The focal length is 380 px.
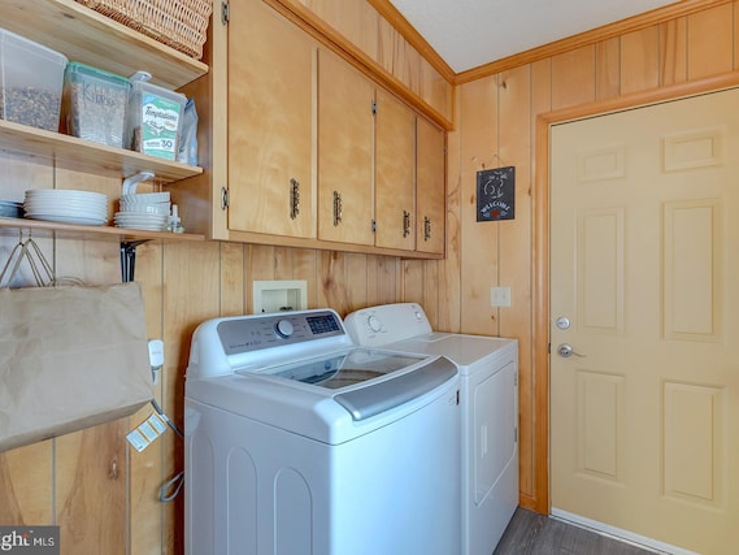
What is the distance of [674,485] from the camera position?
1.74m

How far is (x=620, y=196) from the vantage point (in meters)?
1.87

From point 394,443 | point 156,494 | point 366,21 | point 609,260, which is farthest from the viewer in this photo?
point 609,260

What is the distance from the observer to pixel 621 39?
1840mm

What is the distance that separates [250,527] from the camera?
1.07m

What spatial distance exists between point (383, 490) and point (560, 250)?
1.59 meters

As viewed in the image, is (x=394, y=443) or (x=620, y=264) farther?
(x=620, y=264)

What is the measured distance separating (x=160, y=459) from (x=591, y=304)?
2.02 metres

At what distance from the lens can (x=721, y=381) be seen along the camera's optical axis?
1.64 meters

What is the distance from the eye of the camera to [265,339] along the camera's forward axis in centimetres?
138

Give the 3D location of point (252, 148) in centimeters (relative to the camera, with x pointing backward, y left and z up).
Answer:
(-120, 36, 40)

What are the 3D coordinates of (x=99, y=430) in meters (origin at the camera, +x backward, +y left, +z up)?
(-1.17, 0.80, -0.45)

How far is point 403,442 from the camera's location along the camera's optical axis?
109 cm

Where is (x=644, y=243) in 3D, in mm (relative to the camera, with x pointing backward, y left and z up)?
(-1800, -1339, 164)

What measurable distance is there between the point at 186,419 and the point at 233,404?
28 centimetres

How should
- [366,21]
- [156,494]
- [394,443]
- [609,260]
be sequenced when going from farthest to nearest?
[609,260], [366,21], [156,494], [394,443]

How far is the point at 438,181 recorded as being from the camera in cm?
231

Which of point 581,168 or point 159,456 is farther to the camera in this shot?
point 581,168

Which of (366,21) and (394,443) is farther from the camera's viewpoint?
(366,21)

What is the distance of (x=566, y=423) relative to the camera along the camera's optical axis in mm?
2013

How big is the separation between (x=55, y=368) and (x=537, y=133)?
2247 mm

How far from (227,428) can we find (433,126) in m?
1.89

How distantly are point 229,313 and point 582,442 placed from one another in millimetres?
1873
